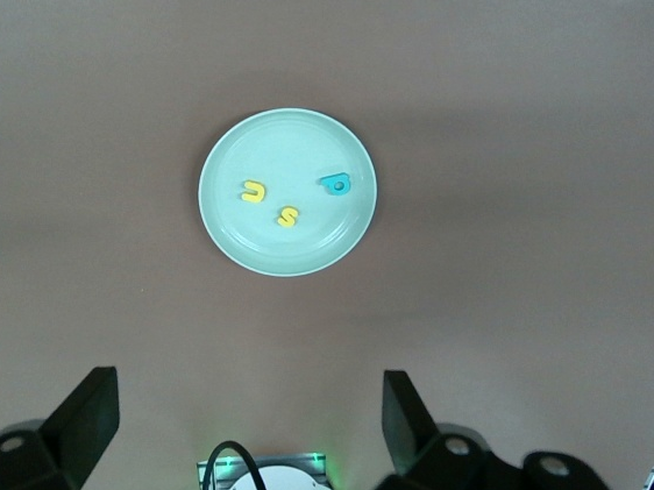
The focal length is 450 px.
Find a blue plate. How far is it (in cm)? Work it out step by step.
Pixel: (288, 184)
Endpoints: (199, 192), (376, 192)
Apparent size = 376 - 199 = 177 px
Actual size ≈ 19.7 cm
Depth = focal length · actual size / apparent size = 450 · 19.7 / 177 = 50.1 cm
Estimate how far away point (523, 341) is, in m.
0.615
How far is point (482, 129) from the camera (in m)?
0.507
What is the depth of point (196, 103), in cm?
48.0
